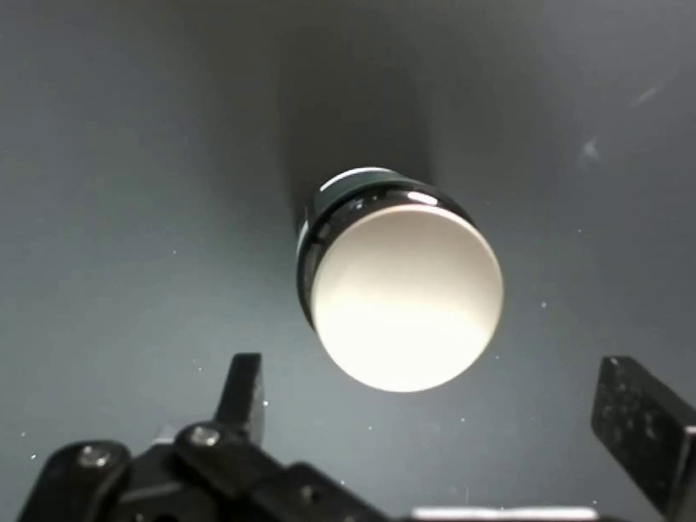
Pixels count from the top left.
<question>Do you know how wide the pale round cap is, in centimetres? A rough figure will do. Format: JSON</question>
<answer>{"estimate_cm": 5}</answer>
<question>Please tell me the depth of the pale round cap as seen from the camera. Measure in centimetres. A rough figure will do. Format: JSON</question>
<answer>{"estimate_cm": 17}</answer>
